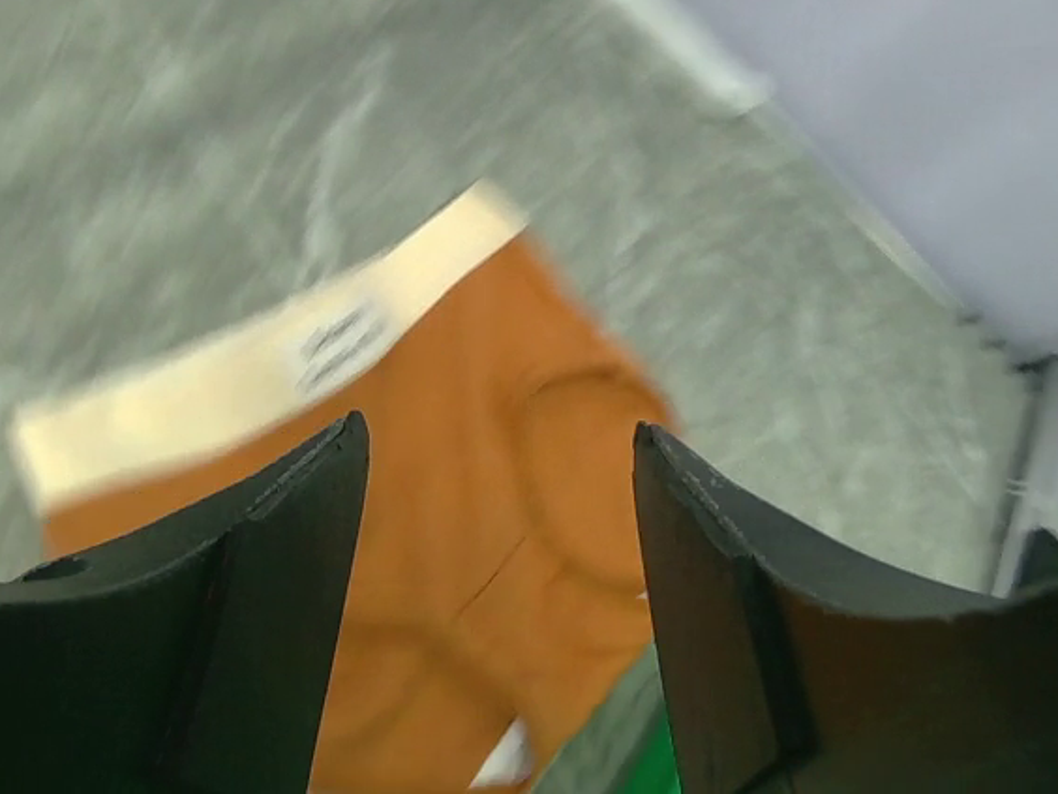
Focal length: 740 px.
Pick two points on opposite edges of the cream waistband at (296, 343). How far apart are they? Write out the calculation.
Actual size ≈ 25.3 cm
Endpoints: (26, 476), (511, 239)
Size in pixels = sqrt((511 - 26)^2 + (476 - 239)^2) = 540 px
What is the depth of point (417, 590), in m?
0.317
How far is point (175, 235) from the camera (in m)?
0.346
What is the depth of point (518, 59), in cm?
50.2
